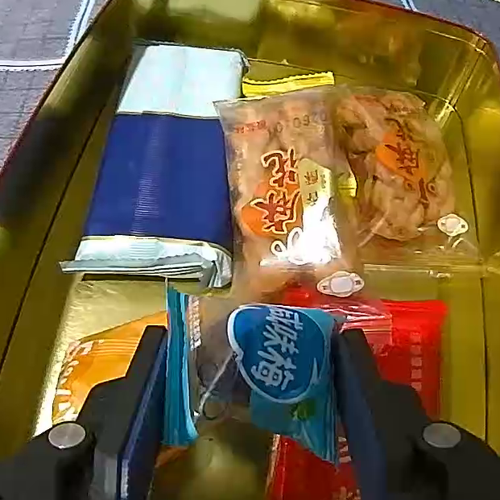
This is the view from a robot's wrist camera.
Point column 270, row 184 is 1.2 inches above the work surface.
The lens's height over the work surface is 6.6 inches.
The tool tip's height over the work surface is 1.6 inches.
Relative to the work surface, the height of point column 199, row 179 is 0.7 inches.
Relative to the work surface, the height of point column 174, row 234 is 0.7 inches.
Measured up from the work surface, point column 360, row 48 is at 0.9 inches.
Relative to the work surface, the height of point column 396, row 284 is 0.0 inches.
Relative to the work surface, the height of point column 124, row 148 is 0.7 inches.
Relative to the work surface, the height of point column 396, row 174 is 0.8 inches.
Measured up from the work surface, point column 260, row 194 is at 1.1 inches.
